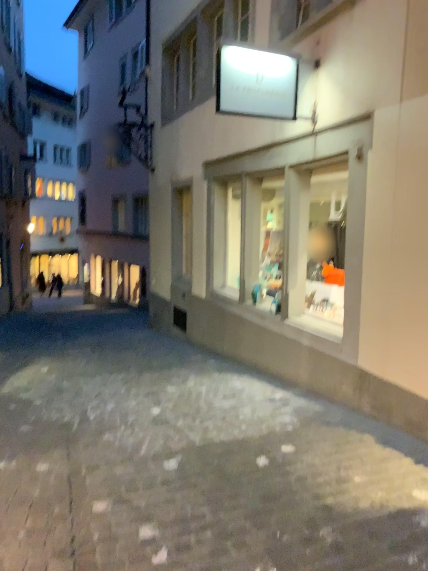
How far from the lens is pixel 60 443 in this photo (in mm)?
3430

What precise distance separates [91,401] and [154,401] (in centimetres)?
59

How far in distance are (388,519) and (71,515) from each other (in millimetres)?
1594

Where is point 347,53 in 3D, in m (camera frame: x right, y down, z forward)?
(1.15, -1.92, 4.05)

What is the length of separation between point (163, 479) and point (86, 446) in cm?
81

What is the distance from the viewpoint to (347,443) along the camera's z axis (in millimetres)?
3252

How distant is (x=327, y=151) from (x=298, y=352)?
205 cm

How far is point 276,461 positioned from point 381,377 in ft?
4.13

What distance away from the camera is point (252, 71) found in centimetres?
418

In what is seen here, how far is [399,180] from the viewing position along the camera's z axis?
352 centimetres

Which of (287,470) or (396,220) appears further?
(396,220)

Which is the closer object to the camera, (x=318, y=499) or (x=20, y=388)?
(x=318, y=499)

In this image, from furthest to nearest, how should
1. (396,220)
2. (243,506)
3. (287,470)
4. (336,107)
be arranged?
(336,107)
(396,220)
(287,470)
(243,506)

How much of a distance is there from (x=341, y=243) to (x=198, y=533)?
2963 millimetres

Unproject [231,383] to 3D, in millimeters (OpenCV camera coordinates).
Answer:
(196, 1090, 4965)

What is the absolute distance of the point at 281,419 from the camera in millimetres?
3809

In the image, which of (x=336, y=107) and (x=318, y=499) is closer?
(x=318, y=499)

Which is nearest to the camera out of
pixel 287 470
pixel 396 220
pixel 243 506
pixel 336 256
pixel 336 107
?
pixel 243 506

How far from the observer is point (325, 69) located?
172 inches

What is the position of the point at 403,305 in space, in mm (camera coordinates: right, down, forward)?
(1390, 192, 3471)

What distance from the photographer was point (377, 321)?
12.6 ft

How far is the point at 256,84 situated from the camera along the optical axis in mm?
4211

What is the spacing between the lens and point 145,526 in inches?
92.5
